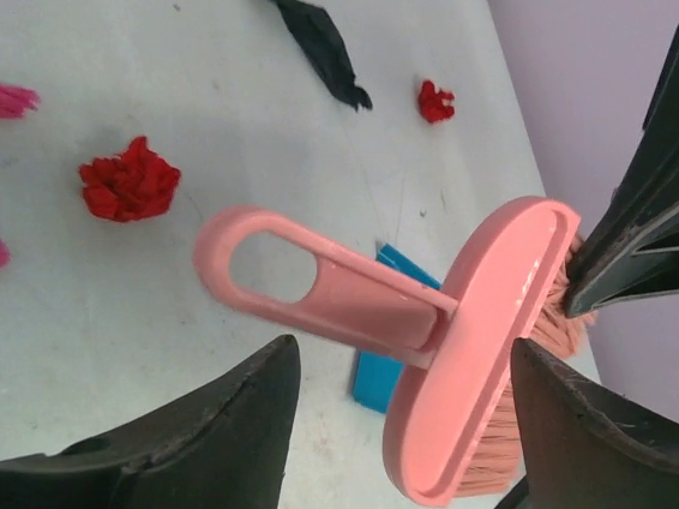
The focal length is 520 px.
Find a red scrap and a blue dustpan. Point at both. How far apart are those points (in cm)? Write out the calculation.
Red scrap: pixel (130, 180), depth ≈ 21.0 cm
Blue dustpan: pixel (377, 371), depth ≈ 33.9 cm
Gap in the image plane ≈ 13.6 cm
Depth gap = 33.9 - 21.0 = 12.9 cm
Distance = sqrt(gap in the image plane^2 + depth gap^2) = sqrt(13.6^2 + 12.9^2) = 18.7 cm
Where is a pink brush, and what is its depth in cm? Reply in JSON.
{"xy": [448, 329], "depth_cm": 16.3}
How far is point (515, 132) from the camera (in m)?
0.733
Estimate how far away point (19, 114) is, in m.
0.203
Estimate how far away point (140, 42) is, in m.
0.261
